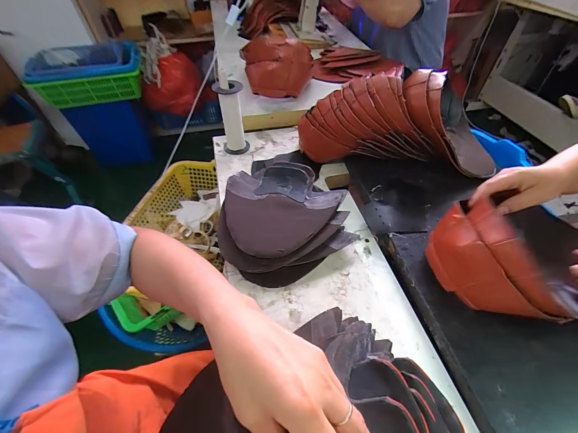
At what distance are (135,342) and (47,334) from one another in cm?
59.4

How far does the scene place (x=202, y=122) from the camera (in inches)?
74.08

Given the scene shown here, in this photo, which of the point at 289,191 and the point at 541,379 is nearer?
the point at 541,379

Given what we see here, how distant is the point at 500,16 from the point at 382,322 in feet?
8.89

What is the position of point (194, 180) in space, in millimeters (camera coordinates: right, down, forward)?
(-335, -128, 952)

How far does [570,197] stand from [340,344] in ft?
5.10

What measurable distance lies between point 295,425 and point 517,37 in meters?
2.80

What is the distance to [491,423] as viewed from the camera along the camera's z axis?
0.29m

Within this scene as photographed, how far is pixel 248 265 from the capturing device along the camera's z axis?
40.1 cm

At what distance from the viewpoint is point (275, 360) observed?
19.0 cm

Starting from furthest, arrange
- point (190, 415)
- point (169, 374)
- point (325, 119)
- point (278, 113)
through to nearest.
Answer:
point (278, 113), point (325, 119), point (169, 374), point (190, 415)

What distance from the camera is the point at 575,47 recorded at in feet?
5.63

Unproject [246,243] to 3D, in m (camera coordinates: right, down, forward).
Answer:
(-0.063, 0.041, 0.406)

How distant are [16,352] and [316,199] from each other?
1.250 feet

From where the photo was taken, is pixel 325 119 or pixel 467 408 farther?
pixel 325 119

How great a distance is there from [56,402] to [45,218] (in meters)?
0.16

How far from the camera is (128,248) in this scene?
0.31 metres

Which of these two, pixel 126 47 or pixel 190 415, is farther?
pixel 126 47

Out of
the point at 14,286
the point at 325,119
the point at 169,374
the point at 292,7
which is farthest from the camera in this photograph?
the point at 292,7

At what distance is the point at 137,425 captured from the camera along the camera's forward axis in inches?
13.82

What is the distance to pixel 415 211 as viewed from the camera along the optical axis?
483 millimetres

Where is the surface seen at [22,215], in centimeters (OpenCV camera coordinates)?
(-24.9, -0.1, 25.1)

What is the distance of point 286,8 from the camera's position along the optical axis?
103.1cm
